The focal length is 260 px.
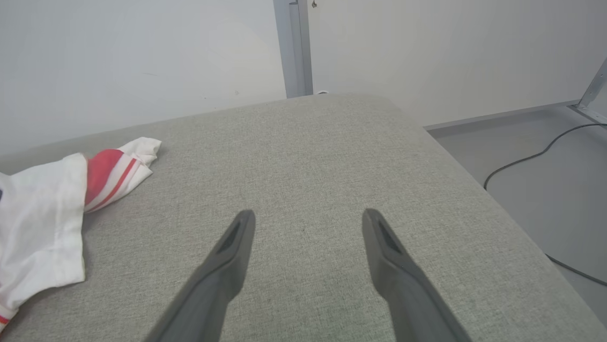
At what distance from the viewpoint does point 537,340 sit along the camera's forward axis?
0.147 meters

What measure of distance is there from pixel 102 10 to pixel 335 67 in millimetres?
427

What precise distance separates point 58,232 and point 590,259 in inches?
36.88

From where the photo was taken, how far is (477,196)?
0.242 metres

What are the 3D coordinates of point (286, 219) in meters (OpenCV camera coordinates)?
(-0.015, 0.040, 0.218)

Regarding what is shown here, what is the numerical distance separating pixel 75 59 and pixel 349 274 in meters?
0.507

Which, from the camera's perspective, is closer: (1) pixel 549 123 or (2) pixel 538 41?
(2) pixel 538 41

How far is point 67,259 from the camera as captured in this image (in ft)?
0.678

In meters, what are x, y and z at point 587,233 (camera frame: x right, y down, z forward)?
(0.687, 0.150, 0.609)

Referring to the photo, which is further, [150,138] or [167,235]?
[150,138]

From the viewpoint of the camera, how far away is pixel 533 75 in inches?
29.46

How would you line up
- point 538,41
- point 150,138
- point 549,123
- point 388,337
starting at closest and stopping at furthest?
point 388,337 < point 150,138 < point 538,41 < point 549,123

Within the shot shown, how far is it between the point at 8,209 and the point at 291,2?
1.632 feet

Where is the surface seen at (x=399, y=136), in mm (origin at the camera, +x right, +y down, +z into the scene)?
(113, -41, 311)

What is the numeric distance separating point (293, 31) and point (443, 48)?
0.371 metres

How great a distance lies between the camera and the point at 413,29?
22.57 inches

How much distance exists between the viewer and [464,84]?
2.330 ft

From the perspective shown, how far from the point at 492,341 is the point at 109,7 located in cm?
56.3

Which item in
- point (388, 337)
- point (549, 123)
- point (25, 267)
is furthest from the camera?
point (549, 123)

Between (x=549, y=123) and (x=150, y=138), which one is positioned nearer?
(x=150, y=138)

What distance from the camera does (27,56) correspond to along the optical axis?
37.5 cm

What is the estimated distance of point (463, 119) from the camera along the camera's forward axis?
800 mm

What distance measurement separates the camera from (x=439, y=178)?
0.843 ft
